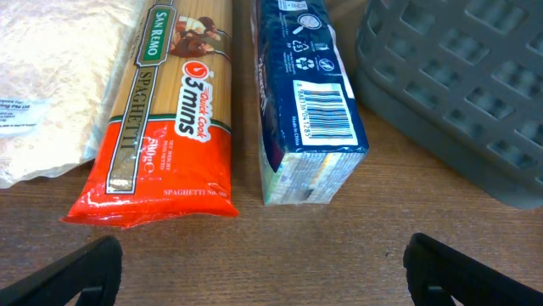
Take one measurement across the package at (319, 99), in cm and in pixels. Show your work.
Actual size ≈ 5.8 cm
Edges: (260, 103), (354, 97)
Size in pixels = √((354 - 260)² + (103 - 97)²) = 94 px
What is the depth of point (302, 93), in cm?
16.0
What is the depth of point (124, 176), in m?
0.167
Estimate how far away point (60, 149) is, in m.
0.187
